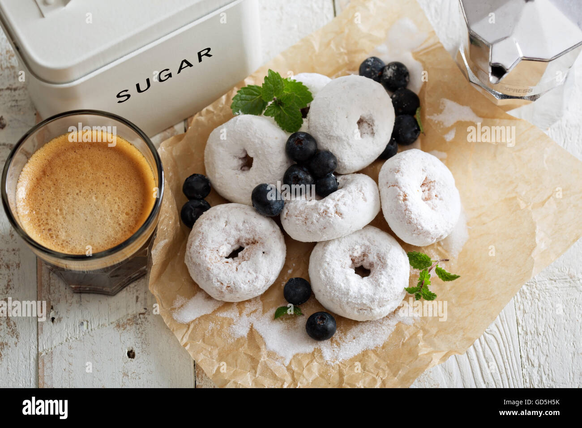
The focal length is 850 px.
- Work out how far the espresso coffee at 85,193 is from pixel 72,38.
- roughly 0.078 m
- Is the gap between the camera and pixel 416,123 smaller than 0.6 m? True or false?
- true
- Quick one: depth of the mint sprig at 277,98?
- roughly 0.473 m
